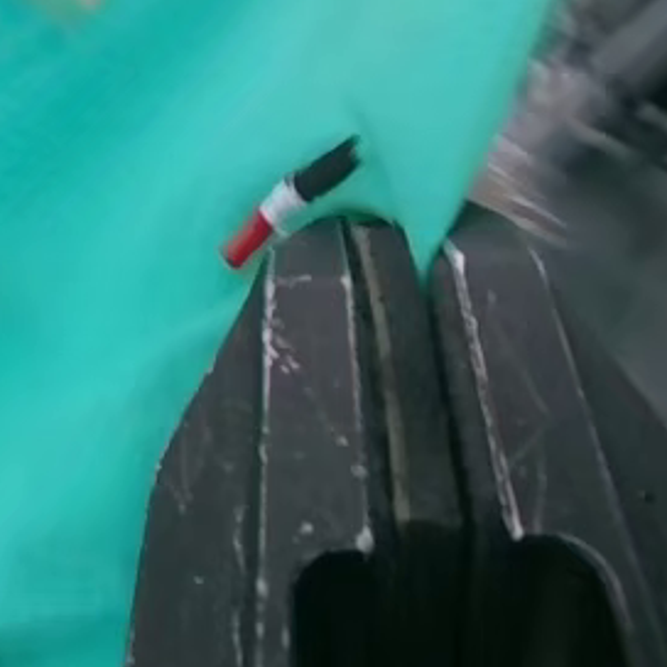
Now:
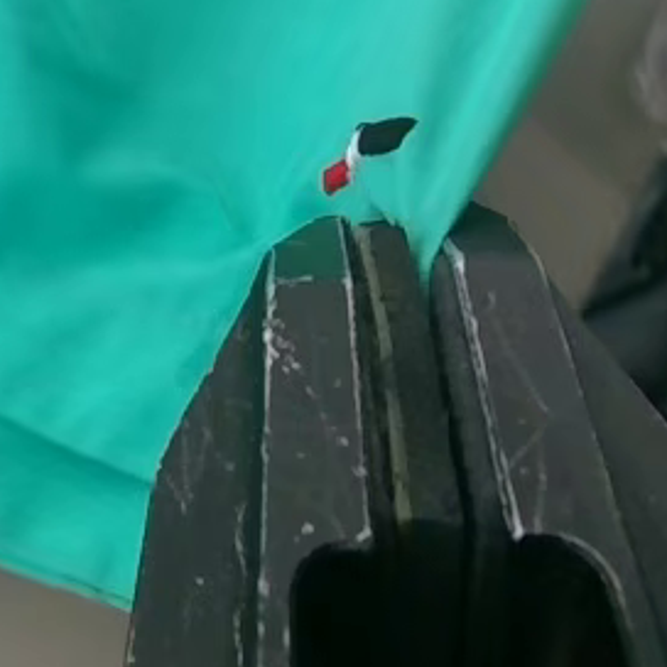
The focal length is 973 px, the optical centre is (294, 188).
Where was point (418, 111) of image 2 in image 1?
moved
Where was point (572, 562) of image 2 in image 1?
on the gripper
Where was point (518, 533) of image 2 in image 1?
on the gripper
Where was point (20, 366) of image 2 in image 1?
out of view
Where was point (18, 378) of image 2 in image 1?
out of view
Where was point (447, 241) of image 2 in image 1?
on the gripper
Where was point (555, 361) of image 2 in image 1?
on the gripper
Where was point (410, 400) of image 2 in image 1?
on the gripper
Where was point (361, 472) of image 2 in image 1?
on the gripper
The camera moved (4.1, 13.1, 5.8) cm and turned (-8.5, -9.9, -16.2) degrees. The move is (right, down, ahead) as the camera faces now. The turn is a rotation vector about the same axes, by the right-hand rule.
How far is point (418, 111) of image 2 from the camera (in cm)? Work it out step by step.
In image 1: it moved, so can't triangulate
Estimated depth ≈ 8.8 cm
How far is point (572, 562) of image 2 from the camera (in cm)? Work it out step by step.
In image 1: it moves with the camera, so can't triangulate
Estimated depth ≈ 5.6 cm
